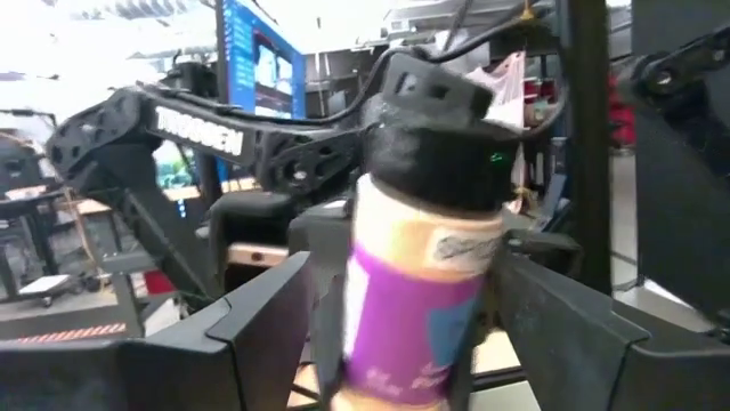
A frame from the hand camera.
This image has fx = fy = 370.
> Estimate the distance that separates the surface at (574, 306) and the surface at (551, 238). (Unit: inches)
4.9 in
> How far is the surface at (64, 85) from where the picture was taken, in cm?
403.1 cm
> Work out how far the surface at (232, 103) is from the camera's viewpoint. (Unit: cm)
74.9 cm
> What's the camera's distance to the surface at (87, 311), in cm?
288.1 cm
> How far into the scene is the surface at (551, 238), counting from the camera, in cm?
18.3 cm
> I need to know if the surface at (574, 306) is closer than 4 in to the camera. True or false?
true
